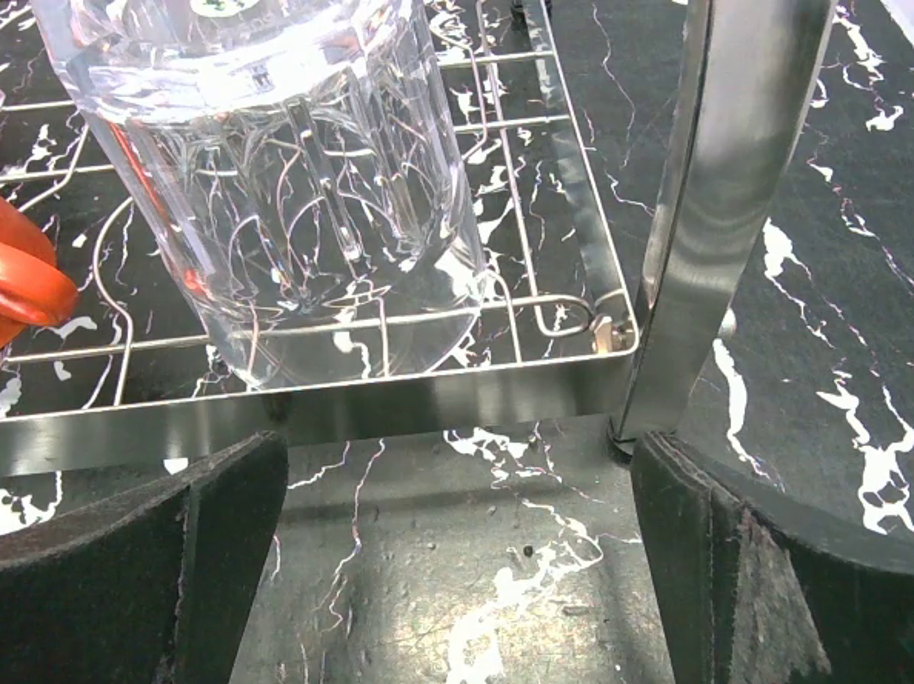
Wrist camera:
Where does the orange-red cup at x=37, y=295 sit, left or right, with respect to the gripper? left
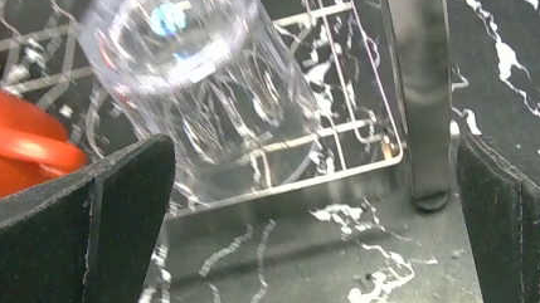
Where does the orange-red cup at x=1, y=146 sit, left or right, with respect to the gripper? left
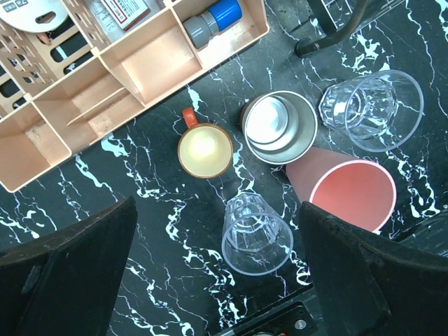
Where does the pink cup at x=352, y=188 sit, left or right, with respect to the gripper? right
